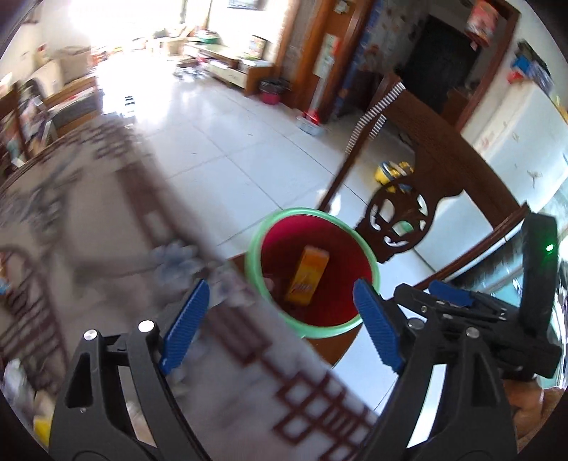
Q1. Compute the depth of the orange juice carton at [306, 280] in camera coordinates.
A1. 46 cm

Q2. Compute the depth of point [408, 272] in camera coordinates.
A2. 126 cm

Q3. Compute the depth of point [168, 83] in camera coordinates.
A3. 214 cm

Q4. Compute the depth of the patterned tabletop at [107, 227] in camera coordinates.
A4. 23 cm

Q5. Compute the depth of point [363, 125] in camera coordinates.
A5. 43 cm

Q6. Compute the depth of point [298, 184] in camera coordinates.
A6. 147 cm

